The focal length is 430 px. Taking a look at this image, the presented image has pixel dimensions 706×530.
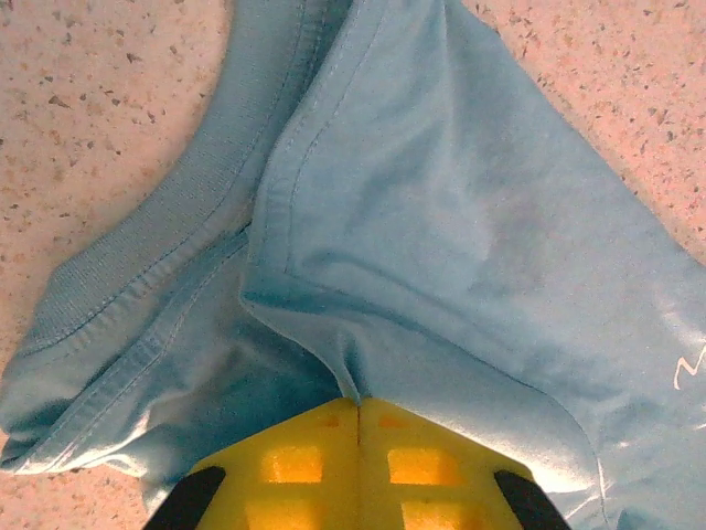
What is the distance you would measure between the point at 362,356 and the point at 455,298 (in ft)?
0.149

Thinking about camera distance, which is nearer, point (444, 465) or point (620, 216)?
point (444, 465)

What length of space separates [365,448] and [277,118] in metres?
0.108

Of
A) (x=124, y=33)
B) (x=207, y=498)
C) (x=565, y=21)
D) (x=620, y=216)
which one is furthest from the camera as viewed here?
(x=620, y=216)

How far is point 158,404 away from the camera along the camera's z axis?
14.3 centimetres

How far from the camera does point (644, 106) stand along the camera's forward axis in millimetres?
169

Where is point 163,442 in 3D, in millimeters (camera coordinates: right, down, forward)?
(-66, 62, 148)

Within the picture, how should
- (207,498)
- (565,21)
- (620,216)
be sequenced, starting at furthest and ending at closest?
(620,216) → (565,21) → (207,498)

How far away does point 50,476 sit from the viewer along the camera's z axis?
0.535ft

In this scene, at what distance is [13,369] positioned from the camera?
129mm

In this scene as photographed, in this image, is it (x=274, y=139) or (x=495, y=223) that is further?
(x=495, y=223)

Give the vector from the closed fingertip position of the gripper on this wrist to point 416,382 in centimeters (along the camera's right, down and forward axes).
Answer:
(2.1, 0.7, 5.9)

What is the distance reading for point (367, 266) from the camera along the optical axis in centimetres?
15.3

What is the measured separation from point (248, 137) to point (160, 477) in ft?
0.407

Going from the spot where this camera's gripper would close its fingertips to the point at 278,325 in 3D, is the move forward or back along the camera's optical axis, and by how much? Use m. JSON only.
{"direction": "forward", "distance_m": 0.045}

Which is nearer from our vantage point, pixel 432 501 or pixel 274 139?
pixel 432 501

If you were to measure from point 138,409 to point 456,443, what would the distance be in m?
0.113

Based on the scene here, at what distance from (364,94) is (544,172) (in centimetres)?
7.4

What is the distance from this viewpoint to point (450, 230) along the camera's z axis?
15.7cm

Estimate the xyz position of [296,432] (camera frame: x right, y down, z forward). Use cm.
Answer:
(-1.0, 2.9, 7.4)

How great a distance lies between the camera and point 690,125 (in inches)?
6.91

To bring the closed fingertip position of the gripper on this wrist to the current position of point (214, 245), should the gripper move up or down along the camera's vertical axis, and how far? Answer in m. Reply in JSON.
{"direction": "up", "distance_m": 0.041}

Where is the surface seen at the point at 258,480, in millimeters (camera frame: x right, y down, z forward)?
(-14, 32, 63)

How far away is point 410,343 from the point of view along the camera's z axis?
156 millimetres

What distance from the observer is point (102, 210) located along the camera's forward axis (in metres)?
0.139

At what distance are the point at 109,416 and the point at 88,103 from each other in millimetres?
98

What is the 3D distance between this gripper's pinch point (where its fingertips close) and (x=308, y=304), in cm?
6.1
